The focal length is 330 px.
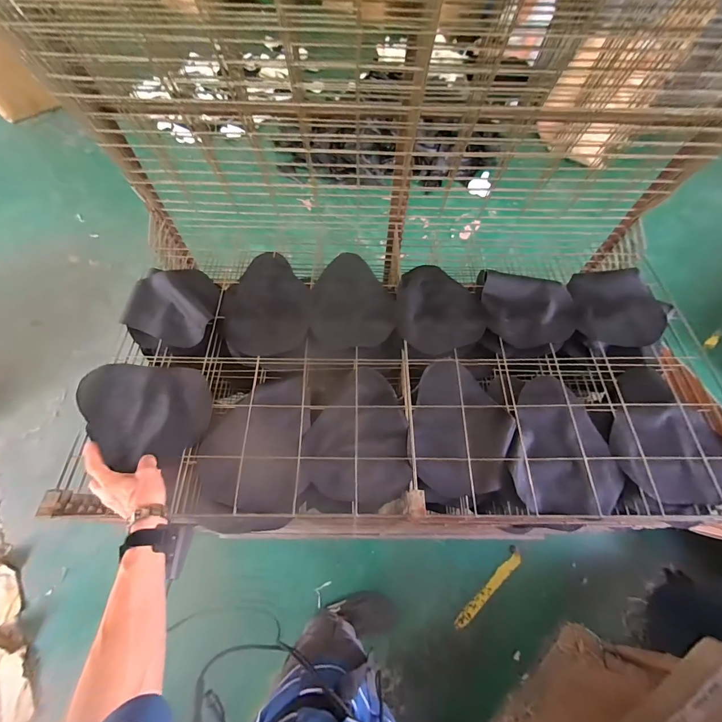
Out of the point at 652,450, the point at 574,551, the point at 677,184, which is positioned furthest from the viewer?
the point at 574,551

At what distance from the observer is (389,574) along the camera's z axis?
4.323ft

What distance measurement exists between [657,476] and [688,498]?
50mm

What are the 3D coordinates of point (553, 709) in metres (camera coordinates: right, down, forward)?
(0.634, 1.146, 1.098)

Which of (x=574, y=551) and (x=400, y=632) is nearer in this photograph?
(x=400, y=632)

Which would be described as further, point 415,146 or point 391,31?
point 415,146

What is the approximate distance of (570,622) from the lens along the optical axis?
1.280 metres

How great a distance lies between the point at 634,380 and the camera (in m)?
0.720

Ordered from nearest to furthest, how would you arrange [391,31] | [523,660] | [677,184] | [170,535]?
[170,535] < [391,31] < [677,184] < [523,660]

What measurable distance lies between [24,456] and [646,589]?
2.799 meters

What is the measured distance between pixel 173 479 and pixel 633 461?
801mm

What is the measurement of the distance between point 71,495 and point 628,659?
5.643ft

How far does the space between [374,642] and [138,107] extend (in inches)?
66.34

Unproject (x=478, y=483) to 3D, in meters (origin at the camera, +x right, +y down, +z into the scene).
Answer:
(0.201, 0.211, 0.575)

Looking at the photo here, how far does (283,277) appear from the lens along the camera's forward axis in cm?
77.6

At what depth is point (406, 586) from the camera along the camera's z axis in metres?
1.294

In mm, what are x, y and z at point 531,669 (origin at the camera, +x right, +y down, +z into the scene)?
(618, 1122, 1215)

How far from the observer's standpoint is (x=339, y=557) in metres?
1.326

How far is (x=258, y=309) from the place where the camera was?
722 millimetres

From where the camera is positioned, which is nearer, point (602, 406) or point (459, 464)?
point (459, 464)

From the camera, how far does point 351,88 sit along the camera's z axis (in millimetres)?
633

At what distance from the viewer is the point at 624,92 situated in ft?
2.038

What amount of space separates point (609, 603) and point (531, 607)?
314 millimetres
